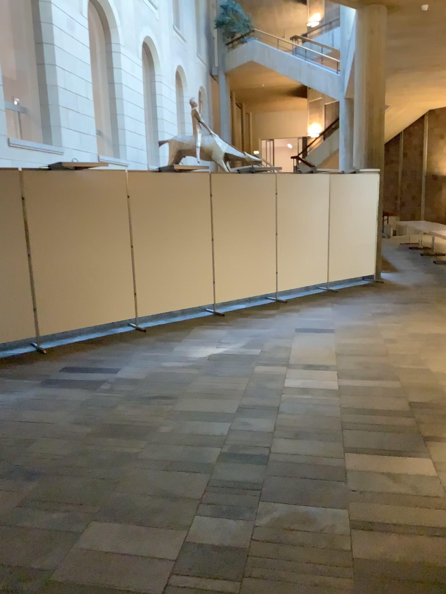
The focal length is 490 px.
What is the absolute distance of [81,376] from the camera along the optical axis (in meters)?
4.50

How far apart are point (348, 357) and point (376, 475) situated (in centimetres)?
211

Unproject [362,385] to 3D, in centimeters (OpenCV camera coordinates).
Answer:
(117, 79, 411)

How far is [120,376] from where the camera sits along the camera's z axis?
14.7ft

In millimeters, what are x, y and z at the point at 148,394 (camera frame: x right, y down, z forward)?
(-603, 855, 4051)

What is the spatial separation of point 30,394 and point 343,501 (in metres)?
2.71

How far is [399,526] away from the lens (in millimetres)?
2342

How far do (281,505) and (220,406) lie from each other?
1320mm

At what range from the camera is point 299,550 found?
7.23ft

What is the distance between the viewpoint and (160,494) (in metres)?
2.66

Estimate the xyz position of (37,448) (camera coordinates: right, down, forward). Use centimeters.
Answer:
(-120, 102, 320)

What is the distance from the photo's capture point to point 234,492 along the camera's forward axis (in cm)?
267

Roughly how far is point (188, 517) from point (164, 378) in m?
2.01

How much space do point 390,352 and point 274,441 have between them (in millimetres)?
2207

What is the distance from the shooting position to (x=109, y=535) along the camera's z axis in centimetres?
234

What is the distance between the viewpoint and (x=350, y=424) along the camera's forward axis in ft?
11.2

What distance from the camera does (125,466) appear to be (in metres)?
2.95
